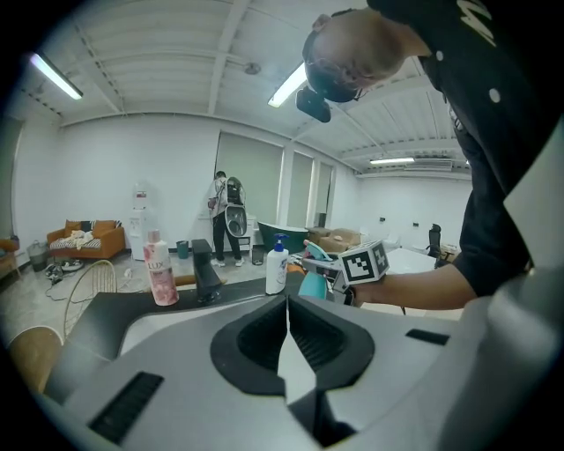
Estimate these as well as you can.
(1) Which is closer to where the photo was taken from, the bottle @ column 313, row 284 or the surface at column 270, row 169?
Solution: The bottle @ column 313, row 284, it seems.
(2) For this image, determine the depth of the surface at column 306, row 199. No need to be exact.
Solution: The depth is 143 in.
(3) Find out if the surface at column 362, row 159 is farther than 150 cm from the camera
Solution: yes
